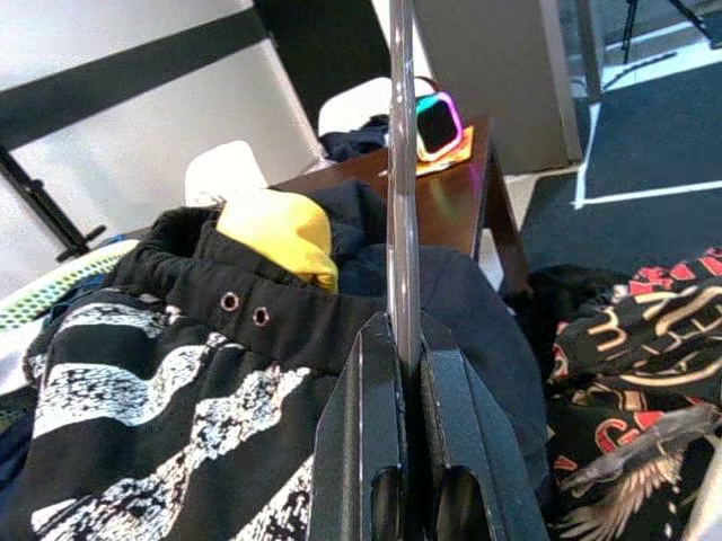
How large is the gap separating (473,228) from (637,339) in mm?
179

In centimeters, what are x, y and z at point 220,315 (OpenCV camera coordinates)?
(-9.4, 3.3, 32.3)

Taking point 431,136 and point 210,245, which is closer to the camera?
point 210,245

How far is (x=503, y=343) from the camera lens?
13.71 inches

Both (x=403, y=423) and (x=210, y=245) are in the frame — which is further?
(x=210, y=245)

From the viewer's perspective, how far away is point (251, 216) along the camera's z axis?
0.362m

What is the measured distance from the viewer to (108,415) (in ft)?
0.854

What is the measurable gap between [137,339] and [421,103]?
1.596 feet

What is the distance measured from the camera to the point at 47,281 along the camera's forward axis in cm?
70.6

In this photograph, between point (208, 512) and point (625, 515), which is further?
point (625, 515)

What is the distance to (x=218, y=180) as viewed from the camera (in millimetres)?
1196

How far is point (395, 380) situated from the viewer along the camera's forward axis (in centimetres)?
7.9

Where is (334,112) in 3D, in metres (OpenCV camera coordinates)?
(-0.062, -0.449, 1.343)

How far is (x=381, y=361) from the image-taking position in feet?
0.274

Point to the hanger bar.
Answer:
[402,169]

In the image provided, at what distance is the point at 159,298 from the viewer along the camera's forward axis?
0.376m

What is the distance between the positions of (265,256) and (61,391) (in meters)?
0.149

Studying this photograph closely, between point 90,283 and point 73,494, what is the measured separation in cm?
30.6
